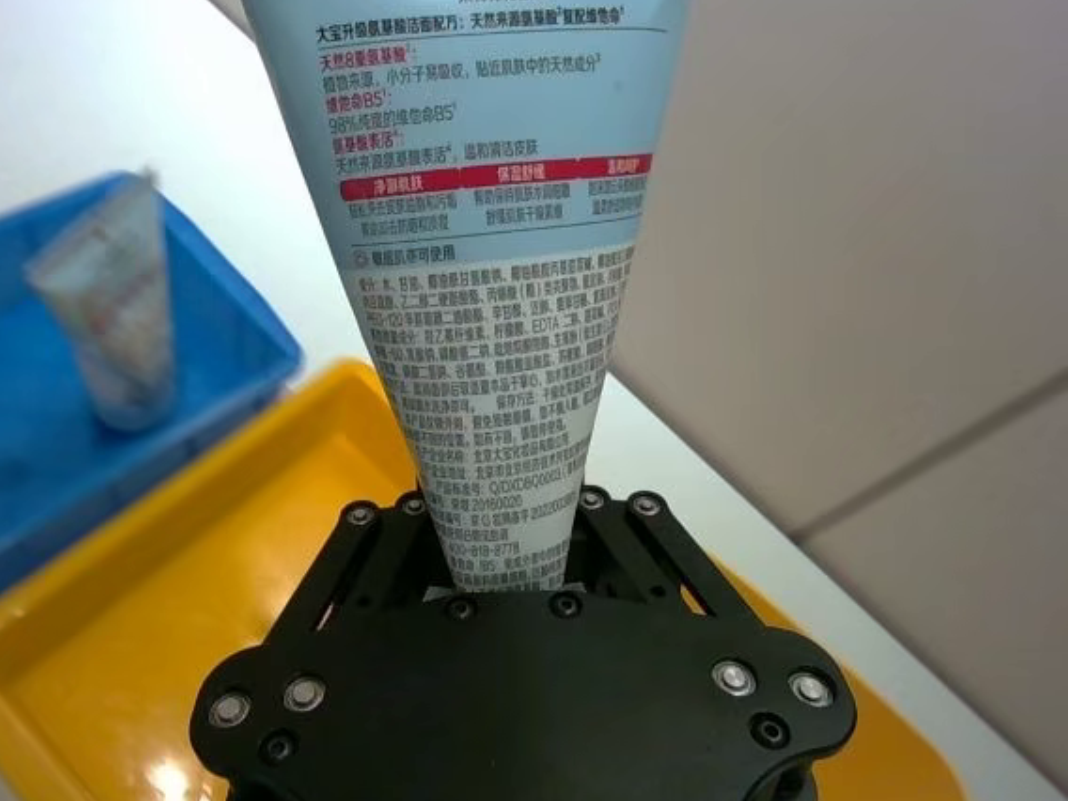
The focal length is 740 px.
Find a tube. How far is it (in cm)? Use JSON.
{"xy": [100, 275], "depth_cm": 29.9}
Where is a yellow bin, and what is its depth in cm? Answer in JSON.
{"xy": [76, 674], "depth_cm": 35.6}
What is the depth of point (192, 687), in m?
0.367
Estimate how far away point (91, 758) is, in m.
0.341
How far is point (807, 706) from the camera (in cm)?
10.3
